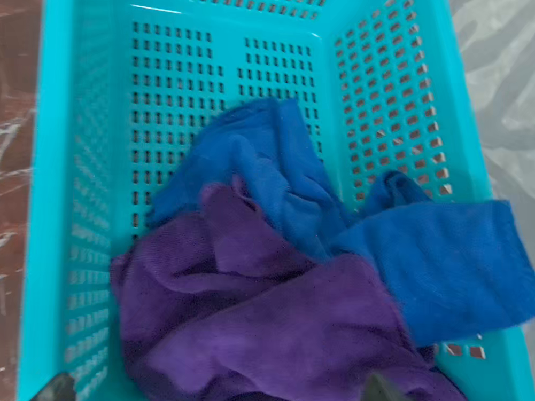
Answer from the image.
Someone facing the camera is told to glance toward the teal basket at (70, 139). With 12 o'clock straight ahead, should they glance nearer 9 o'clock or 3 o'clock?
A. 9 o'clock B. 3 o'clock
B. 3 o'clock

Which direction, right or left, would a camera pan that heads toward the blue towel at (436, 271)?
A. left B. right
B. right

